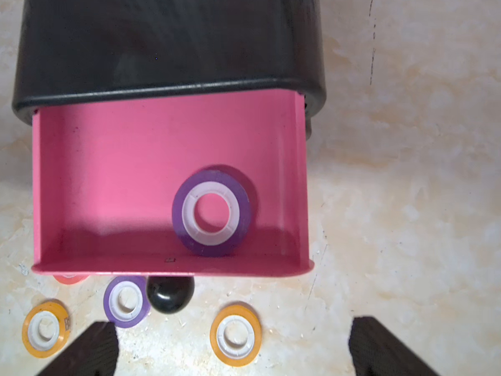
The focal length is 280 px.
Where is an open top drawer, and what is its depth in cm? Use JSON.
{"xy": [109, 161], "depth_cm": 20.6}
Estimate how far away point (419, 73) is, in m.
0.324
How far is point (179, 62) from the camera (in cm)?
15.4
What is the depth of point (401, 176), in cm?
30.8
